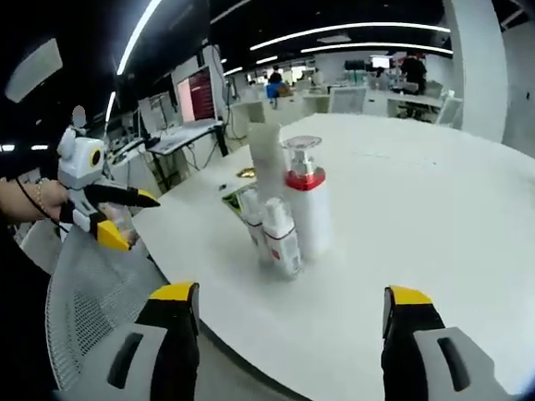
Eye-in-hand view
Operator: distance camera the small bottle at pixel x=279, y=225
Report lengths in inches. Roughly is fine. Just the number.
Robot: 8
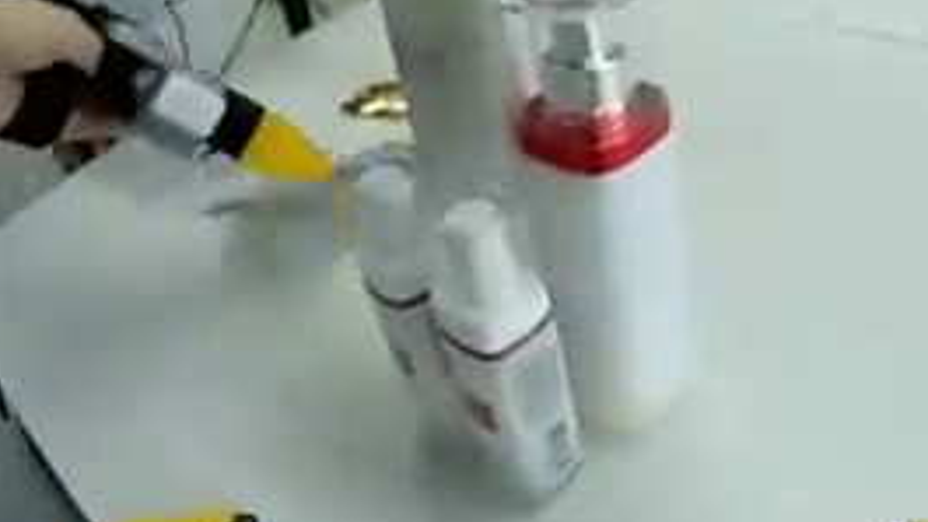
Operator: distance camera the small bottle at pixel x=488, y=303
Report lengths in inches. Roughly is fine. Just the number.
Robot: 8
